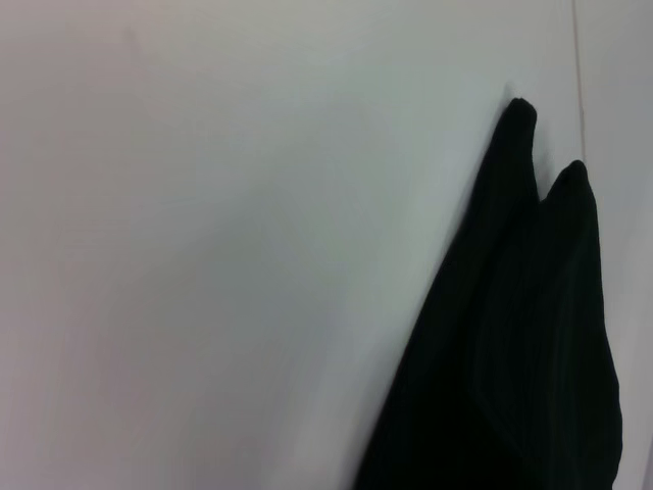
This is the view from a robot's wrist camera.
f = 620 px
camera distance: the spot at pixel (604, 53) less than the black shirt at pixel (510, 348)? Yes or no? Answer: no
